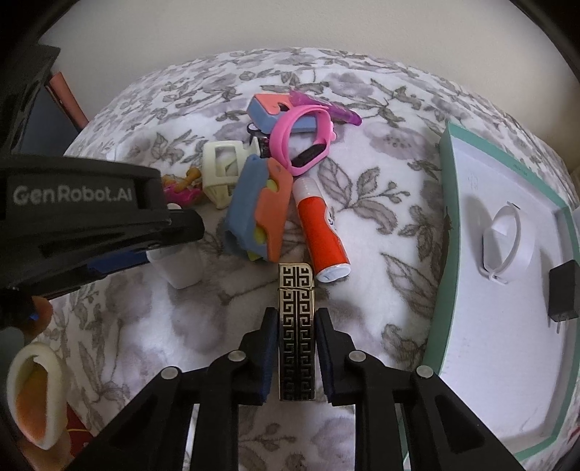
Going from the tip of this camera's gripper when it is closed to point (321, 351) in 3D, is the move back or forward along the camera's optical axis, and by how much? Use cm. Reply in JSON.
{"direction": "back", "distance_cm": 3.8}

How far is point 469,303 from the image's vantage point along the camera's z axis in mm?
122

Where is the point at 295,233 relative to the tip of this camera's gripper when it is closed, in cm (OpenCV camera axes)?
(0.0, -5.1, 2.7)

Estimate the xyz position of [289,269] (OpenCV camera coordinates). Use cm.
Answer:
(-0.3, 0.8, 12.4)

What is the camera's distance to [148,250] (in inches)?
4.43

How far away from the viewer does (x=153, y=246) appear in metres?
0.10

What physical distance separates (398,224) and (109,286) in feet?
0.83

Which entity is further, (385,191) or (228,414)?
(385,191)

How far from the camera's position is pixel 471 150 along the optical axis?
16.5 centimetres

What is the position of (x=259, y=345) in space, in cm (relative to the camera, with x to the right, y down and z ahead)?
(-1.5, 3.8, 8.8)

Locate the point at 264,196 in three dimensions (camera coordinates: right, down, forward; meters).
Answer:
(-0.019, -0.037, 0.135)

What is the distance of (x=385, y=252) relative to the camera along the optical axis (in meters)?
0.15

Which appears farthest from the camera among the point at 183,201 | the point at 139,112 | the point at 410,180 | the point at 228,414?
the point at 139,112

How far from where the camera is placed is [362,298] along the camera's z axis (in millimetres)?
136

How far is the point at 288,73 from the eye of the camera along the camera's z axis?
24.1cm

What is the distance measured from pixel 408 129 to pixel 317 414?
10.69 inches

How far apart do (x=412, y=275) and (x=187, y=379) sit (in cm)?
14.4

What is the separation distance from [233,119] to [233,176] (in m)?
0.12

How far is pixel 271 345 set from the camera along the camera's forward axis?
0.299 ft

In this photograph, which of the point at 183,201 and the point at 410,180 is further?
the point at 410,180

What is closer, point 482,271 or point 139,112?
point 482,271

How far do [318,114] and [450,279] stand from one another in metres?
0.16

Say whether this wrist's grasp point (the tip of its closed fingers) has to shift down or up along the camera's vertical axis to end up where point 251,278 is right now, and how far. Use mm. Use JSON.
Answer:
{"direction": "up", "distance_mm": 21}

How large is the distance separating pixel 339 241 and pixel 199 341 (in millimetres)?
112

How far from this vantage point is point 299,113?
141 mm

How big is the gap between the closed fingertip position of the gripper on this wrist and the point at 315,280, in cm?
2.8

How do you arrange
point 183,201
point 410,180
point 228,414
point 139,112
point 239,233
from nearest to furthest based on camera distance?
point 228,414
point 239,233
point 183,201
point 410,180
point 139,112
